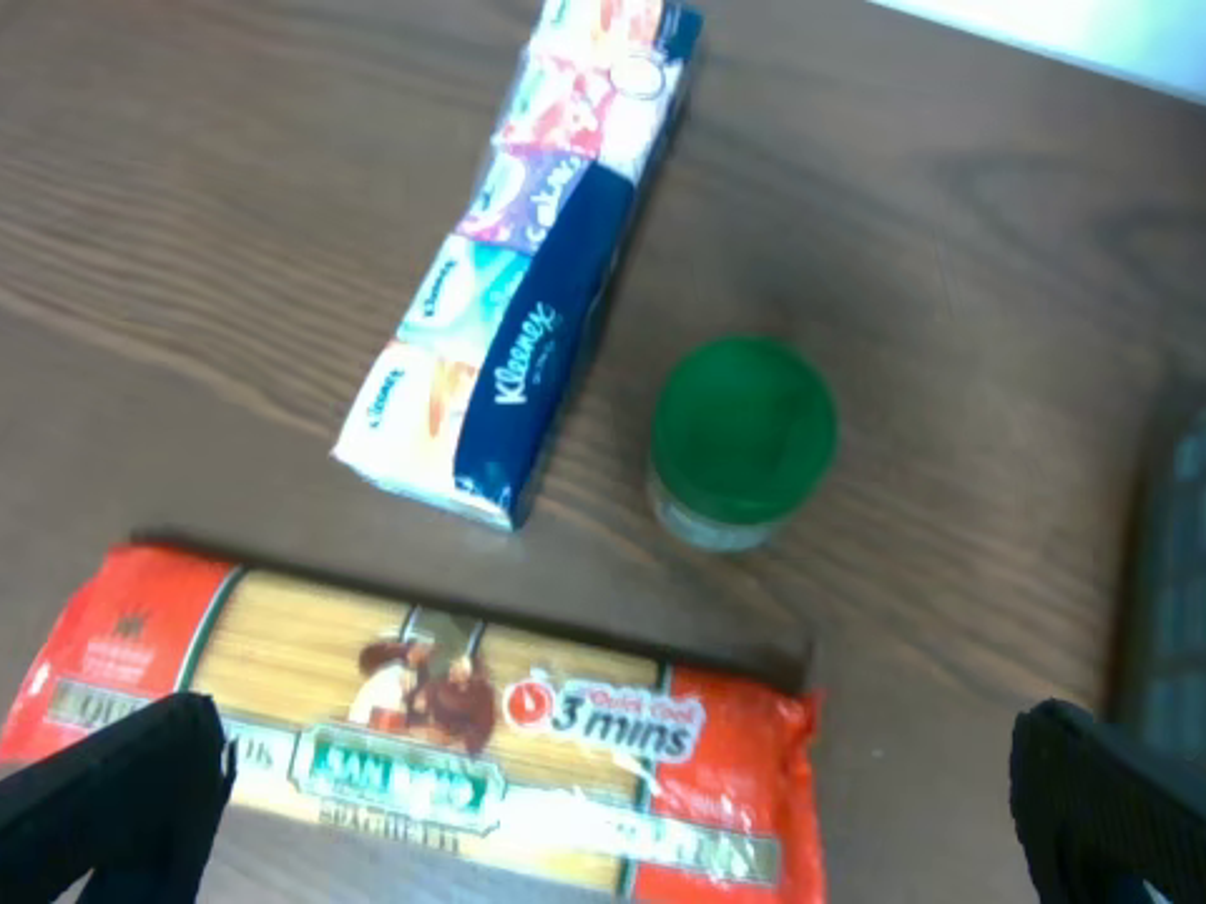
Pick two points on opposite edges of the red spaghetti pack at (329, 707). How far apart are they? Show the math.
Physical size ≈ 30.4 cm
Edges: (44, 646), (815, 812)
Size in pixels = √((815 − 44)² + (812 − 646)²) = 789 px
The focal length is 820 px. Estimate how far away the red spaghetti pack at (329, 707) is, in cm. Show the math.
Depth = focal length × physical size ÷ size in pixels = 820 × 30.4 ÷ 789 = 31.6 cm
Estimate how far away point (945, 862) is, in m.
0.322
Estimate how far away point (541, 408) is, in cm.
32.6
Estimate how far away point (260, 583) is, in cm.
33.4
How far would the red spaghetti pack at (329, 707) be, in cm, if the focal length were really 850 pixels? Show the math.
Depth = focal length × physical size ÷ size in pixels = 850 × 30.4 ÷ 789 = 32.8 cm
